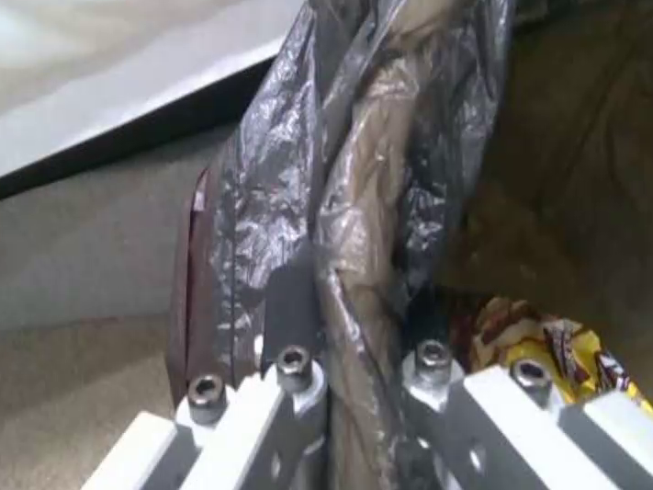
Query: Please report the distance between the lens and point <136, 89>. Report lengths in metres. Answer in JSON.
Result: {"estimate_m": 0.31}
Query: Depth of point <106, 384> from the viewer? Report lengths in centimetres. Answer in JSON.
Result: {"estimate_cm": 49}
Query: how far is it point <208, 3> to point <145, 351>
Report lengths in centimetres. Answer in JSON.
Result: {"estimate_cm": 34}
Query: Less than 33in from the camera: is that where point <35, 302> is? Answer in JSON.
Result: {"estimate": true}
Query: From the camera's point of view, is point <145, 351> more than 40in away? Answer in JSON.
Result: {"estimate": false}
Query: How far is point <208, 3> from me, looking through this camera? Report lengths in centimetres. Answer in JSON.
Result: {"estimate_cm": 30}
